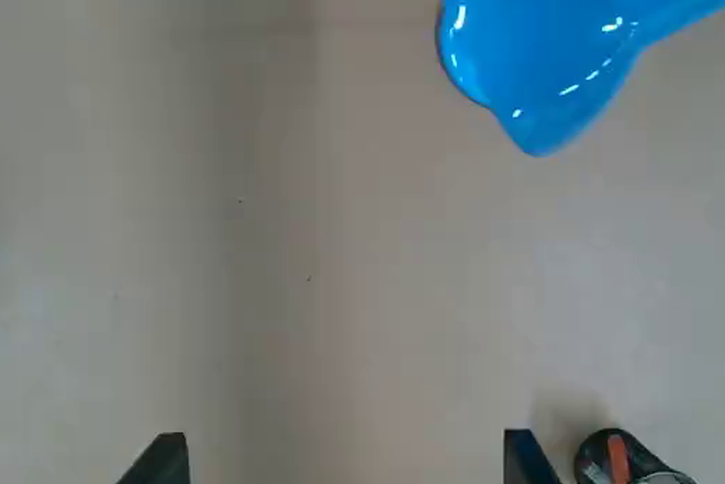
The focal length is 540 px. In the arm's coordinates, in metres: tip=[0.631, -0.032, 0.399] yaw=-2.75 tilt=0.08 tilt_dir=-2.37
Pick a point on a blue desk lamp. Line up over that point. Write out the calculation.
Blue desk lamp: pixel (551, 11)
Spot straight below the gripper: (342, 266)
Offset right in the picture ≈ 0.086 m
Offset up in the picture ≈ 0.144 m
Picture right, in the arm's axes = (cos(yaw), sin(yaw)) = (cos(-2.75), sin(-2.75)) = (-0.924, -0.382)
Picture up, in the arm's axes = (-sin(yaw), cos(yaw)) = (0.382, -0.924)
Move = offset right * picture right + offset up * picture up = 0.086 * (-0.924, -0.382) + 0.144 * (0.382, -0.924) = (-0.024, -0.166) m
Target = tip + move = (0.631, -0.032) + (-0.024, -0.166) = (0.607, -0.198) m
Distance to move = sqrt((-0.024)^2 + (-0.166)^2) = 0.168 m
Lined up before the move (within 0.02 m)? 0.168 >= 0.02, so no
